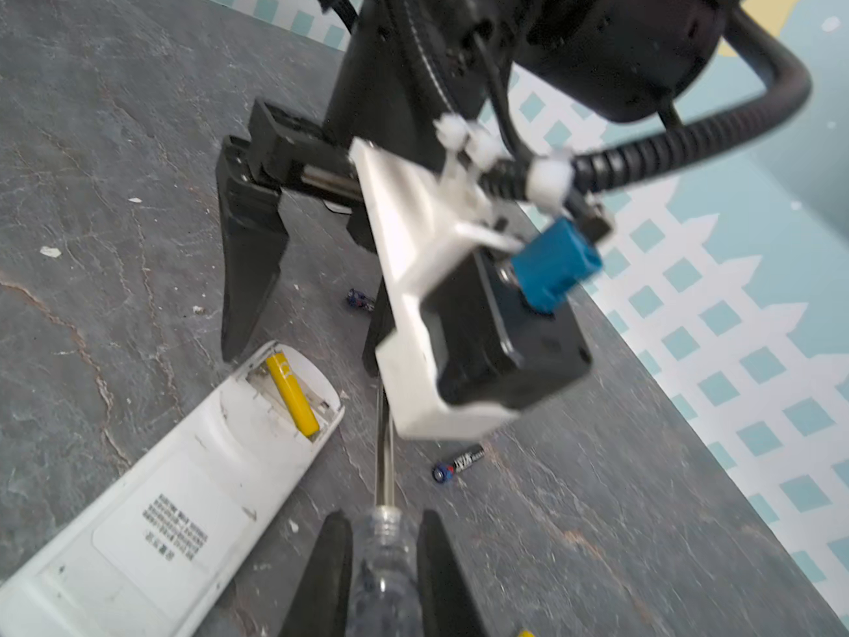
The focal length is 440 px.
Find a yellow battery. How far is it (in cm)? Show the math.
Position in the image: (280, 369)
Edges: (272, 354), (312, 434)
Span in pixels = √((312 − 272)² + (434 − 354)²) = 89 px
Real span ≈ 4.4 cm
Distance from the camera = focal length × real span / span in pixels = 440 × 4.4 / 89 = 21.8 cm
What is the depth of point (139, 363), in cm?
21.0
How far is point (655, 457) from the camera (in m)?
0.416
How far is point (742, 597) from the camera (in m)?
0.360
